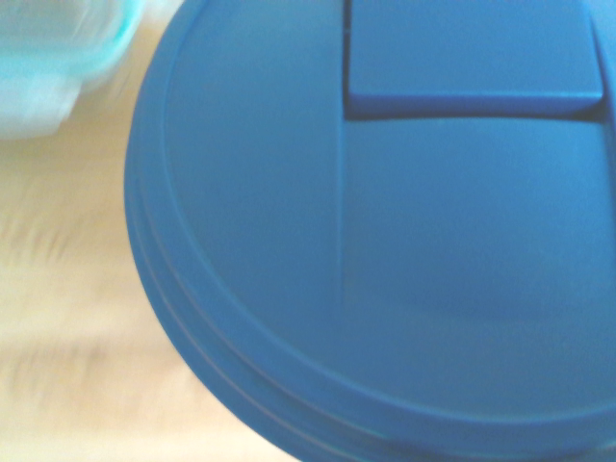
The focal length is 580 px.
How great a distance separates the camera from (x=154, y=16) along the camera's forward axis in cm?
42.5

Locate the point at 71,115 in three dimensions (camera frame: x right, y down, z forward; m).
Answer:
(-0.159, -0.074, 0.394)

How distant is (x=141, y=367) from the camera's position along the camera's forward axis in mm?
346

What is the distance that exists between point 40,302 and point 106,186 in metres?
0.082

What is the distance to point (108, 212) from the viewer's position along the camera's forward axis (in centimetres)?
37.6

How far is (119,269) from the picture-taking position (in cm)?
36.4

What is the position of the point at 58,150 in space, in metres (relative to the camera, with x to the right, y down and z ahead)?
(-0.164, -0.049, 0.386)

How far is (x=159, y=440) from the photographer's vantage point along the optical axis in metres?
0.334

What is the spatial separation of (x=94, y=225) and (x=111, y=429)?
0.124 m

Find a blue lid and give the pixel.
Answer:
(385, 241)

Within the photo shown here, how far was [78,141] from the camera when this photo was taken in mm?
389

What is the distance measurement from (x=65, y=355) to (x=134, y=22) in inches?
7.96

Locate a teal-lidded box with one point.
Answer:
[58, 58]

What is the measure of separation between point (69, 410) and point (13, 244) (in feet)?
0.352

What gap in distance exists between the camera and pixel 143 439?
333 millimetres

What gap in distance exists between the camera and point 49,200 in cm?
37.4
